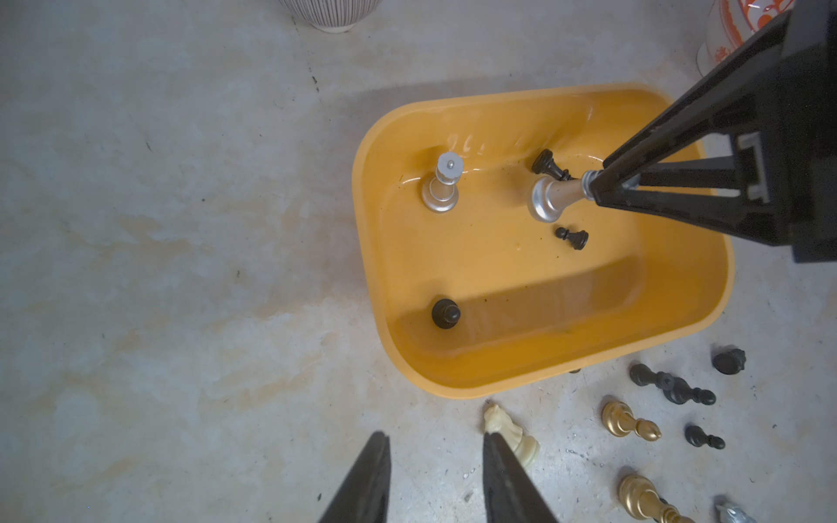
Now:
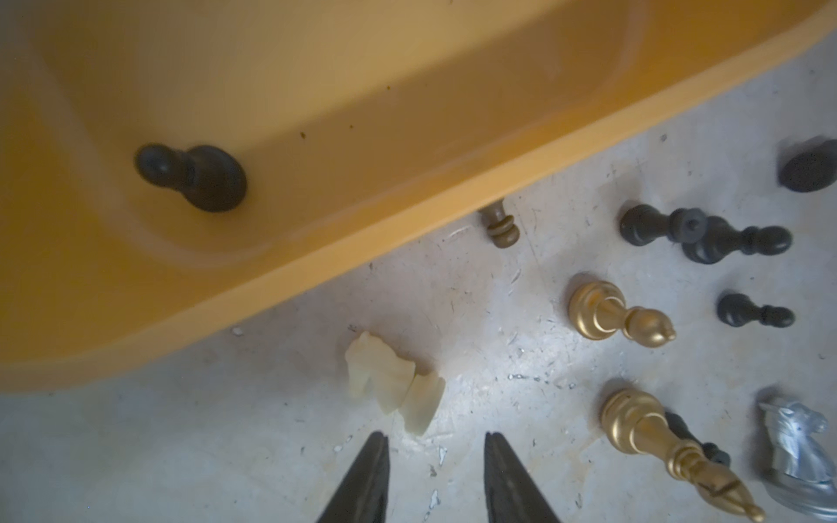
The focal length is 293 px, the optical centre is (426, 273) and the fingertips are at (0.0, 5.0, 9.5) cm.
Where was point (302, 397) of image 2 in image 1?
[453, 436]
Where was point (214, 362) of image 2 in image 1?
[415, 405]
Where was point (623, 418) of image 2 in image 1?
[632, 492]
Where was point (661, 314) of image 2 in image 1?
[654, 423]
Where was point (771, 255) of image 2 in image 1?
[707, 405]
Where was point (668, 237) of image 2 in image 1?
[656, 385]
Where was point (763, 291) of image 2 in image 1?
[710, 427]
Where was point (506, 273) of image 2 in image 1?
[570, 387]
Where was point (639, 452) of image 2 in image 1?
[644, 517]
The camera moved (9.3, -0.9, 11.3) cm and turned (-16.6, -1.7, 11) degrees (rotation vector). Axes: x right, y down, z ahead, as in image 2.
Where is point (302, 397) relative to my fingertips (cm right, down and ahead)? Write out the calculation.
Match in image 1: (453, 436)
Lens distortion: small
Without the rotation = (453, 436) rotated by (16.6, 1.7, -11) degrees = (479, 331)
Disparity in x = 479 − 302 = 177 px
Pixels from centre = 479 − 426 = 53 px
Depth = (focal length × move right − pixels from centre × move ahead) ÷ disparity = (293 × 9.3 − 53 × 11.3) ÷ 177 = (2724.9 − 598.9) ÷ 177 = 2126 ÷ 177 = 12.0 cm
Right of the camera ≈ -5.1 cm
Down from the camera ≈ 4.7 cm
From the fingertips = (right, down, depth) − fingertips = (-5.1, 4.7, 12.0) − (0.0, 5.0, 9.5) = (-5.1, -0.3, 2.5) cm
Between the fingers? no
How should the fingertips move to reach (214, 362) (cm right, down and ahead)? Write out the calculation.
Match in image 1: (415, 405)
Lens distortion: small
Without the rotation = (415, 405) rotated by (16.6, 1.7, -11) degrees = (440, 312)
Disparity in x = 440 − 214 = 226 px
Pixels from centre = 440 − 426 = 14 px
Depth = (focal length × move right − pixels from centre × move ahead) ÷ disparity = (293 × 9.3 − 14 × 11.3) ÷ 226 = (2724.9 − 158.2) ÷ 226 = 2566.7 ÷ 226 = 11.4 cm
Right of the camera ≈ -8.3 cm
Down from the camera ≈ 3.2 cm
From the fingertips = (right, down, depth) − fingertips = (-8.3, 3.2, 11.4) − (0.0, 5.0, 9.5) = (-8.3, -1.8, 1.9) cm
Between the fingers? no
